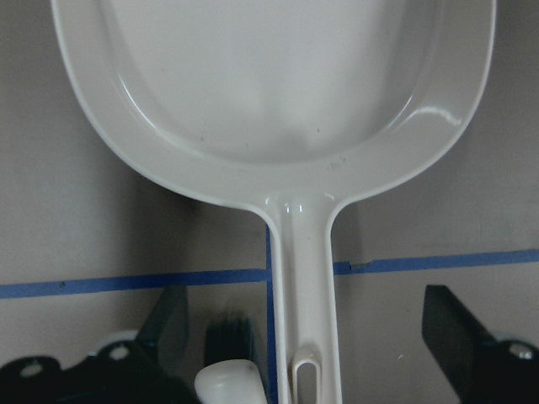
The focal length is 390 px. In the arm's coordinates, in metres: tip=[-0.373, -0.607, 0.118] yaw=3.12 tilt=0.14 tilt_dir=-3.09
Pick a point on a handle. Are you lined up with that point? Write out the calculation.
Handle: pixel (304, 292)
Going straight down, the gripper lands at: (291, 264)
Gap right in the picture ≈ 0.006 m
Gap up in the picture ≈ -0.015 m
Picture right, in the arm's axes = (cos(yaw), sin(yaw)) = (cos(3.12), sin(3.12)) = (-1.000, 0.022)
Picture up, in the arm's axes = (-sin(yaw), cos(yaw)) = (-0.022, -1.000)
Move = gap right × picture right + gap up × picture up = 0.006 × (-1.000, 0.022) + (-0.015) × (-0.022, -1.000) = (-0.006, 0.015) m
New position = tip + move = (-0.373, -0.607) + (-0.006, 0.015) = (-0.379, -0.592) m
Length of the move = √((-0.006)² + 0.015²) = 0.016 m
Lined up (within 0.02 m)? 0.016 < 0.02, so yes
